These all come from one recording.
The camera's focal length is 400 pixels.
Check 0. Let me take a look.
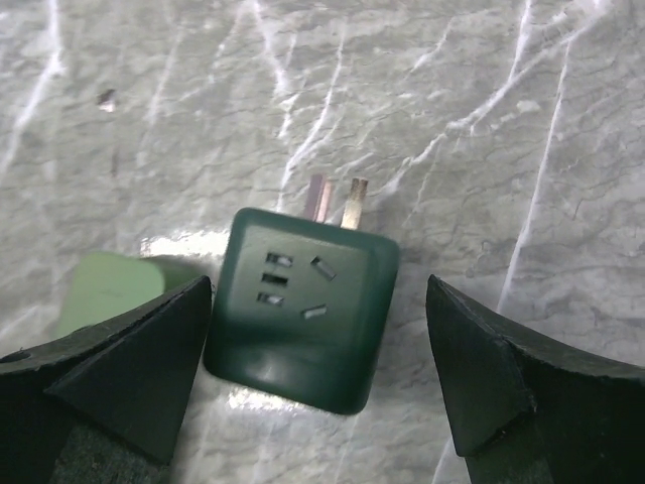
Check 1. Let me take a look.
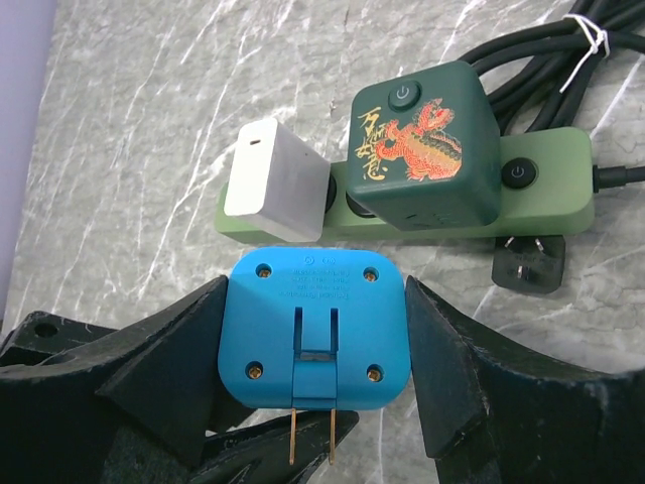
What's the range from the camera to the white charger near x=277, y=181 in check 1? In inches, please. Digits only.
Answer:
8.3
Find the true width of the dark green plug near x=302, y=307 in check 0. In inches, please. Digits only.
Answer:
2.1
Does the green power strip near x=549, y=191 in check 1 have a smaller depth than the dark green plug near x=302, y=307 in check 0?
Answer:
no
